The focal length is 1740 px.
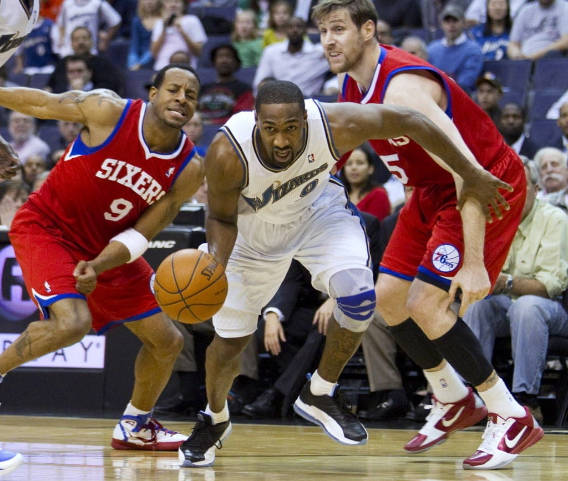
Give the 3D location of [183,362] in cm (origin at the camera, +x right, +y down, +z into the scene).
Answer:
(-73, 88, 1251)

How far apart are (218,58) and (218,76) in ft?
1.68

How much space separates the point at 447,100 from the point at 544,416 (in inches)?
177

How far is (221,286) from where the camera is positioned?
721cm

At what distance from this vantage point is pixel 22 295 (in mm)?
12711

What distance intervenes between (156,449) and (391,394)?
320cm

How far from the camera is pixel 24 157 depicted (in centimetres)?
1864

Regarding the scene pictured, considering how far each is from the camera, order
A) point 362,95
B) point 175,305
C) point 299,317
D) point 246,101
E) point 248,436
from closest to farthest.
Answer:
point 175,305, point 362,95, point 248,436, point 299,317, point 246,101

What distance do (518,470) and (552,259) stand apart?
14.3ft

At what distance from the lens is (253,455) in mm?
8578

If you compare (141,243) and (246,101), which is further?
(246,101)

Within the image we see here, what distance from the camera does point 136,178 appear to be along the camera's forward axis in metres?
8.93

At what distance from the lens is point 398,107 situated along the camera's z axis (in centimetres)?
777

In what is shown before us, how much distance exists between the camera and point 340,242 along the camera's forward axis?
8.12 meters

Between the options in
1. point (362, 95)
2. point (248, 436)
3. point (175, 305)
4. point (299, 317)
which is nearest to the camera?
point (175, 305)

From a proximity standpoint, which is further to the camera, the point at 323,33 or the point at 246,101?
the point at 246,101

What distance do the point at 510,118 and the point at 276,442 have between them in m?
6.89

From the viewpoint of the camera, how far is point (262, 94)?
7.27 m

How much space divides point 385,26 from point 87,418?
7924 millimetres

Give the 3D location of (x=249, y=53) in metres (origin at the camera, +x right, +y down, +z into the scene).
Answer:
(-0.45, -2.42, 22.55)

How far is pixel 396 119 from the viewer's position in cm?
764

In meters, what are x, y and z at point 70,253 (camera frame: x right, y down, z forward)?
(-1.09, 0.07, 8.85)
